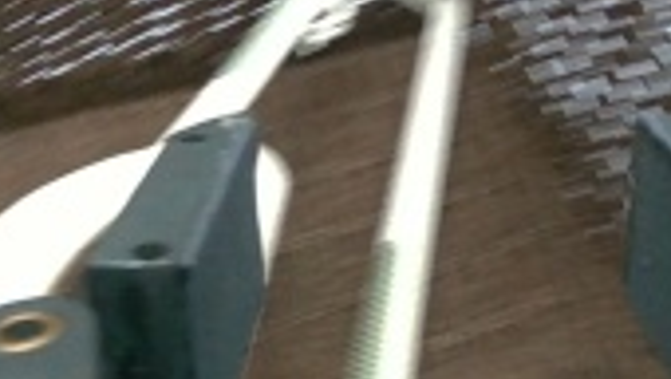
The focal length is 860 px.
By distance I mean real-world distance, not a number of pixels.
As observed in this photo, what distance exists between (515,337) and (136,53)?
187mm

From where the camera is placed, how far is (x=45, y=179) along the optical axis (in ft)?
1.06

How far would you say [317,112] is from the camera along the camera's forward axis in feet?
1.14

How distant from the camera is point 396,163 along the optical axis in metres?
0.33

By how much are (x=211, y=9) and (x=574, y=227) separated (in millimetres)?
167

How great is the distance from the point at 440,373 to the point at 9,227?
0.14m

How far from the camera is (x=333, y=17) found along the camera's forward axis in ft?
1.11

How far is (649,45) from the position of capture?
0.807 feet

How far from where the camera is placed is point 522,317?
29.4 centimetres

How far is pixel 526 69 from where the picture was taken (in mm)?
324

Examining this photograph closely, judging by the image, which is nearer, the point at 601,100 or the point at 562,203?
the point at 601,100

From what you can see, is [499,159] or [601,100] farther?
[499,159]

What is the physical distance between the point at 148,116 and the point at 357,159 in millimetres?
85

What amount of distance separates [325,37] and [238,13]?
41 millimetres

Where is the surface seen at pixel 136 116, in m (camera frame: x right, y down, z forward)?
(-0.078, -0.029, 0.341)

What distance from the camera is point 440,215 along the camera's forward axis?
31.8cm

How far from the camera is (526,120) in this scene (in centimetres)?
33.5

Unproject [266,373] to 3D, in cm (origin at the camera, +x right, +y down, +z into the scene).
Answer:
(-2.2, 5.8, 28.3)

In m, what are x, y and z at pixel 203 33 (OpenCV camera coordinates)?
(-0.054, -0.065, 0.355)
